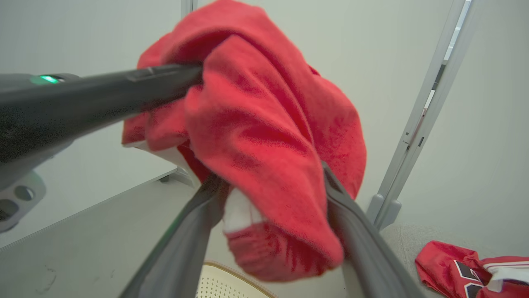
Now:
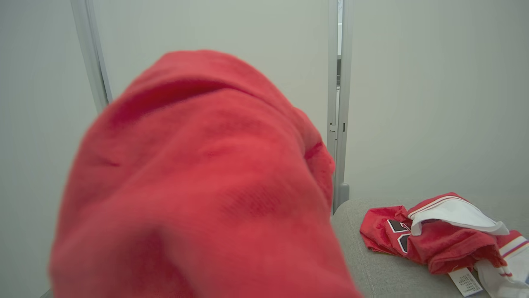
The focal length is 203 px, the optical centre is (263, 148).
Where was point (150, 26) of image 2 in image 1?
out of view
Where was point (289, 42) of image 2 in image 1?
[391, 30]
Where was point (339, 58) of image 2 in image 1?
[445, 63]
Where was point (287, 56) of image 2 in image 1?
[383, 46]
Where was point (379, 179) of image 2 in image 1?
[439, 211]
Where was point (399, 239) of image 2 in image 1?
[466, 286]
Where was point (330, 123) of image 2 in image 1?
[406, 133]
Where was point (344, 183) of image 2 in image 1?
[396, 200]
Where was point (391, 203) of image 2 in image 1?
[459, 243]
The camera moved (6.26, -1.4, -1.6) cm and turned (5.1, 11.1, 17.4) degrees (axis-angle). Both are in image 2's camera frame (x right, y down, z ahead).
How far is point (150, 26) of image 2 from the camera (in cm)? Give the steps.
Same point in image 1: out of view, so can't triangulate
Estimated depth ≈ 79.2 cm
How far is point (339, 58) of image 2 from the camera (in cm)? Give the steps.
Same point in image 1: (445, 63)
Lens distortion: too large to triangulate
Estimated depth ≈ 74.4 cm
